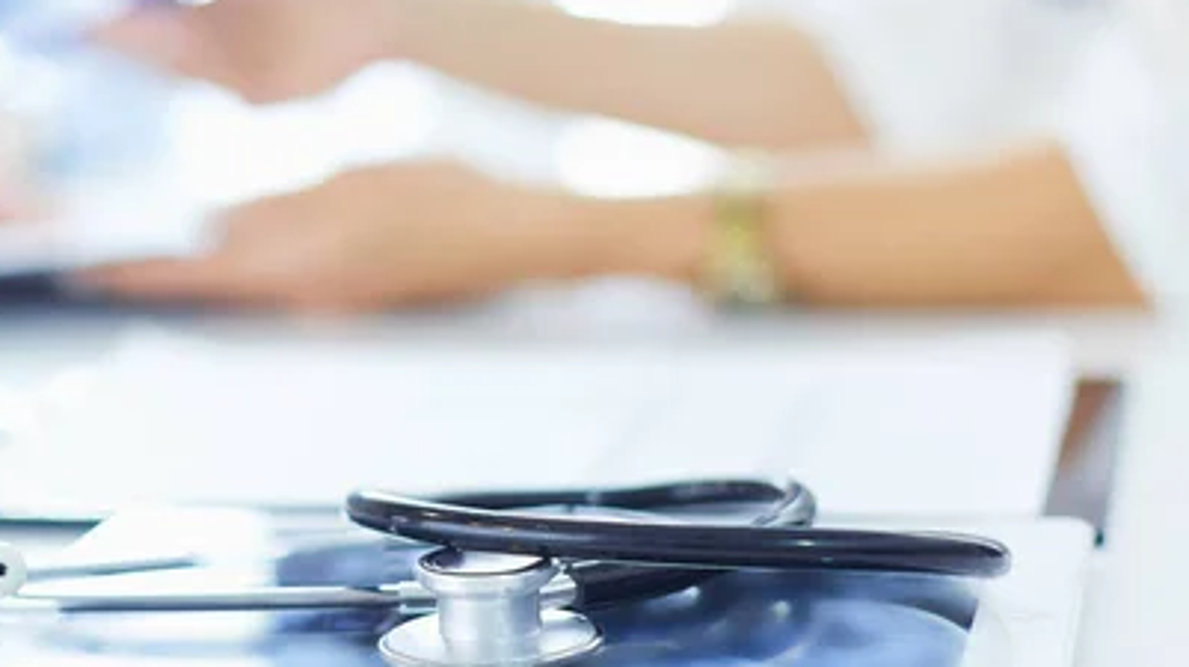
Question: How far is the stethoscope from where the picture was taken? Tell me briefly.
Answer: Estimated at 780 mm.

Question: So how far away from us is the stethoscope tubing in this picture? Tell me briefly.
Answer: Estimated at 783 mm.

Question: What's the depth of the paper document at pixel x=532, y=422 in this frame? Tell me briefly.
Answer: 1062 mm or so.

